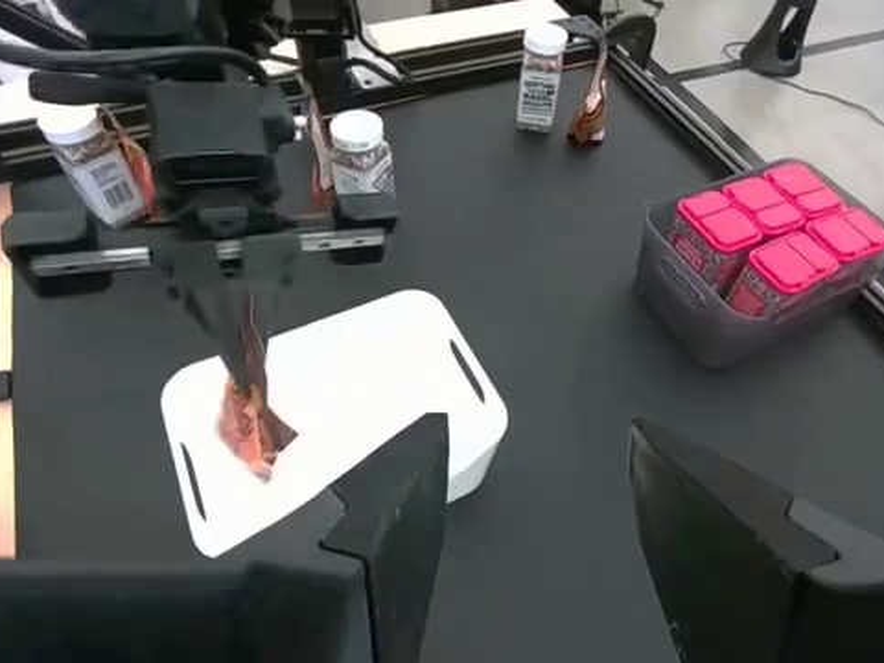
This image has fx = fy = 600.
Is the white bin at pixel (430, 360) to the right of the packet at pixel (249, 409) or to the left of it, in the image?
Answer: right
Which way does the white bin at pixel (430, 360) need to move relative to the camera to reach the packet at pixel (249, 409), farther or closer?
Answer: closer
